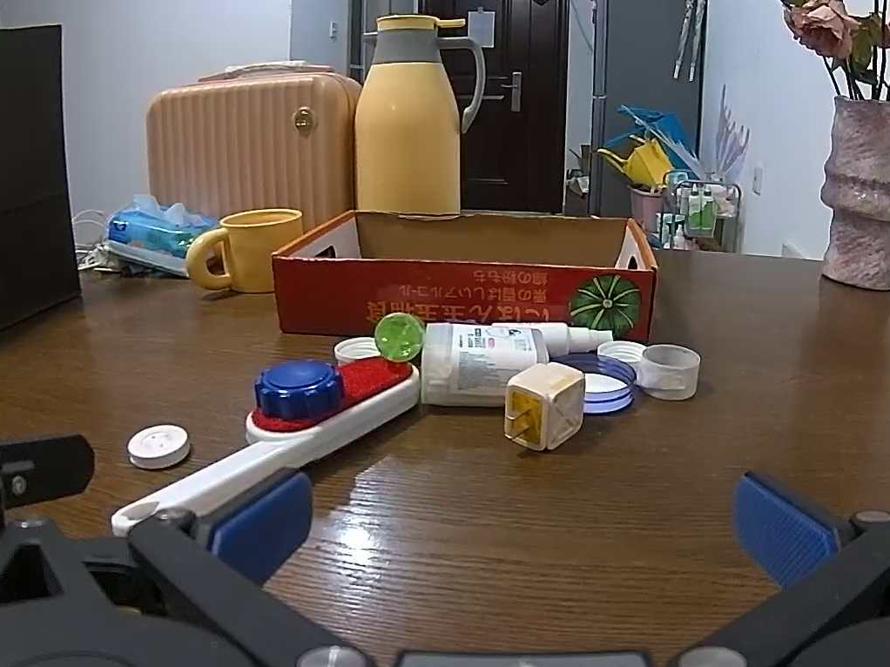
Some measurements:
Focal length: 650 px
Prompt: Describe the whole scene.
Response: A brown wooden table holds a brush, a bottle, several lids and other small items in front of an open cardboard box. Behind them are a mug, a large jug and a ribbed suitcase, with a vase of flowers on the right. Dark gripper parts with blue pads show along the bottom, and a dark door is in the background.

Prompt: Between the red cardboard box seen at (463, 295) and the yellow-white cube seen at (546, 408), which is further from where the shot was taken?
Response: The red cardboard box.

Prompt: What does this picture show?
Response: It shows a gripper's view of a wooden table with small household items scattered in front of an open box, in a room with a door at the back.

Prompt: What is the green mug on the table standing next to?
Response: The mug is yellow, not green, and it stands beside the open cardboard box.

